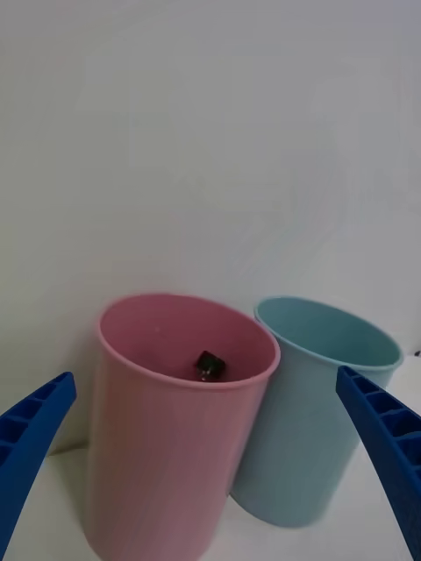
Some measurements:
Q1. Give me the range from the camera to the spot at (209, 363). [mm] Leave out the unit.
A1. 389

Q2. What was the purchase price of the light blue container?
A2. The price of the light blue container cannot be determined from the photo.

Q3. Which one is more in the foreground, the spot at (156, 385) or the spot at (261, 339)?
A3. spot at (156, 385)

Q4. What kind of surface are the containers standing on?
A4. The containers are standing on a plain white surface.

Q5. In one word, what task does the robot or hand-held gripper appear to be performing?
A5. Grasping

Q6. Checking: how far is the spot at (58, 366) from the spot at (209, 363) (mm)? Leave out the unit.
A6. 165

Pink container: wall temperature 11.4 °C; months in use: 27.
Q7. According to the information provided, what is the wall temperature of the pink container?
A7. The wall temperature of the pink container is given as 11.4 °C.

